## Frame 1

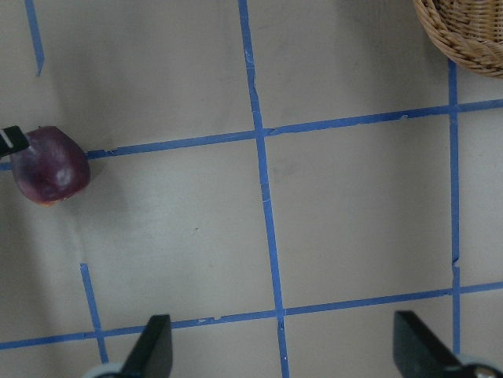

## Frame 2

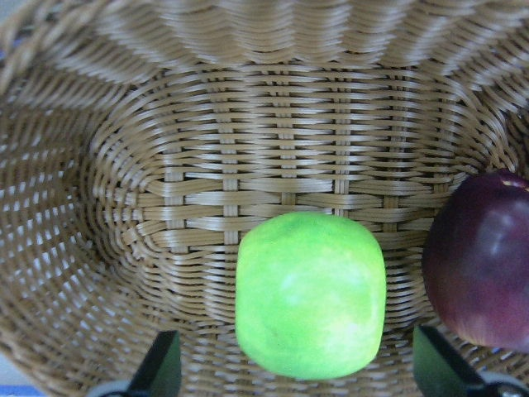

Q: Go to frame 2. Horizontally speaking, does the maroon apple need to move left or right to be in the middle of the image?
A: Left.
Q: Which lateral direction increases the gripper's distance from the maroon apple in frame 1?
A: Right.
